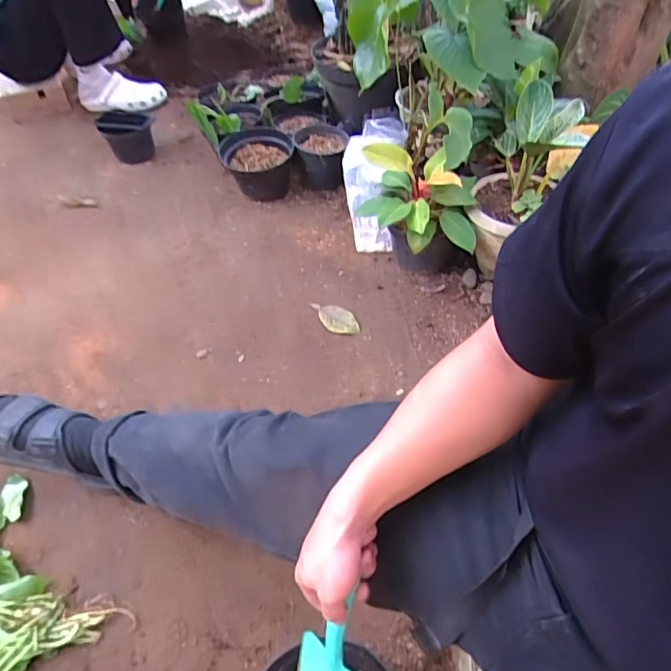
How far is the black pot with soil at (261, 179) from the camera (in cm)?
130.3
